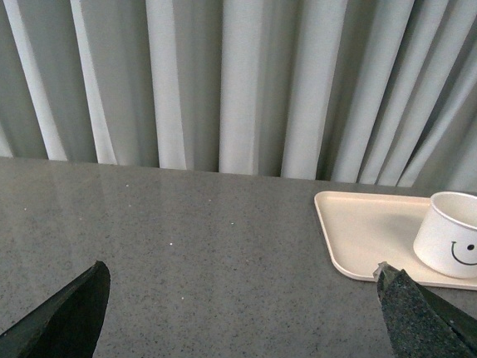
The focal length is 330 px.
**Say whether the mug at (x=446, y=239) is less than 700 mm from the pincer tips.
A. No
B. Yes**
B.

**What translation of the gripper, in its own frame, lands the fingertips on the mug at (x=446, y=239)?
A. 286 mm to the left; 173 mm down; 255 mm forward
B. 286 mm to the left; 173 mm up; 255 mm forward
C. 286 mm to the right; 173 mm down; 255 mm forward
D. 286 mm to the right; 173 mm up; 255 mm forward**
C.

